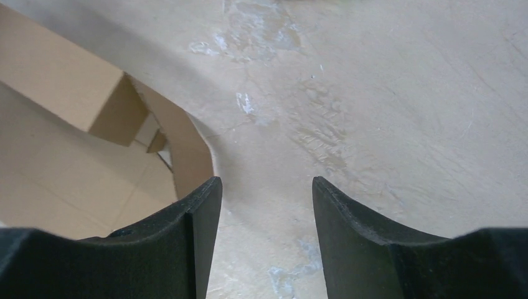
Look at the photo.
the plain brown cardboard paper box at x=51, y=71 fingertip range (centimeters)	16.9
